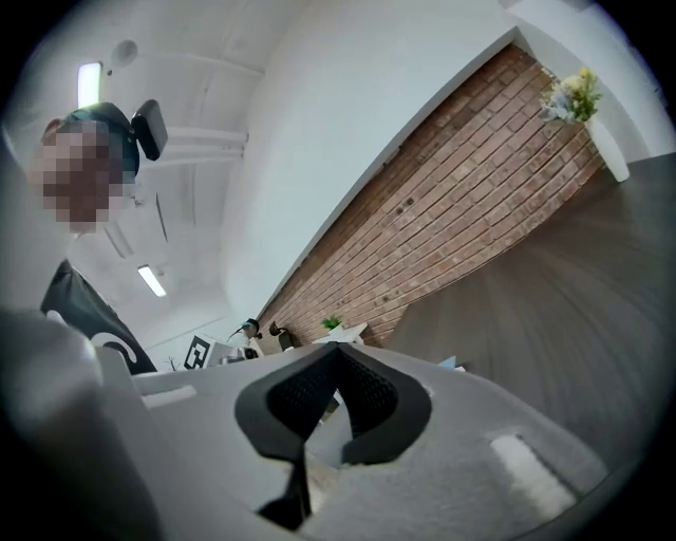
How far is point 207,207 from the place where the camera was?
176.9 cm

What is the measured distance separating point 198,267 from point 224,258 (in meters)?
0.845

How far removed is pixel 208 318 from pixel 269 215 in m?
3.411

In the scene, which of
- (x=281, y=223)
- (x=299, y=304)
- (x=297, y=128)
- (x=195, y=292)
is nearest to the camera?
(x=297, y=128)

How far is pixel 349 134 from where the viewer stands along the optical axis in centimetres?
62.6

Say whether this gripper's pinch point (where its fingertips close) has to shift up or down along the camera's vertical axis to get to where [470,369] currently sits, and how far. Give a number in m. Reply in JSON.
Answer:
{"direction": "down", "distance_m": 0.136}

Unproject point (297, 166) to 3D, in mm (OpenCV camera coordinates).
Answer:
(-267, -642, 876)

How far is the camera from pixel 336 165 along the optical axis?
72.3 centimetres

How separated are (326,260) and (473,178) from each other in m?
0.961

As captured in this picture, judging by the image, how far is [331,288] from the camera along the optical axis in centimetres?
119.1

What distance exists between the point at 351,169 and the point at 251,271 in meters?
1.624

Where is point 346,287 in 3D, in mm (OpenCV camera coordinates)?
(45, 125, 1092)

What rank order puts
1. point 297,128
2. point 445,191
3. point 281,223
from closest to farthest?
point 445,191
point 297,128
point 281,223

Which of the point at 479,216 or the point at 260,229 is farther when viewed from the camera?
the point at 260,229

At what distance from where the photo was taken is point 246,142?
1165 mm

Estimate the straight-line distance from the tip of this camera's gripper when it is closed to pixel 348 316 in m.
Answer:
1.102

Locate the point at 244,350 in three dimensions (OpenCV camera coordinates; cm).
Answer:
(-15.5, 13.0, 22.1)

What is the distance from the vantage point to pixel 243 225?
1601 mm

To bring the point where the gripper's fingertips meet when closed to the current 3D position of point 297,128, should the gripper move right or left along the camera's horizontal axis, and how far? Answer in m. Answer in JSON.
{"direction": "left", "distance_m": 0.259}

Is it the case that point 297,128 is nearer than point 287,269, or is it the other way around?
point 297,128

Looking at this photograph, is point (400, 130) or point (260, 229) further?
point (260, 229)

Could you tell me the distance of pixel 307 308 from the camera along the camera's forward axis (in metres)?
1.457

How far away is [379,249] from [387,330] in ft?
1.714

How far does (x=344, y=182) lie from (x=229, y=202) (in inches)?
71.03

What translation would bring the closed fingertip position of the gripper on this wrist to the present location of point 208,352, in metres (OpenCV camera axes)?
(-0.167, 0.056, 0.056)

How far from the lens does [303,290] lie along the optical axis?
1.414 m

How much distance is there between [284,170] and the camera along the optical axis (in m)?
0.957
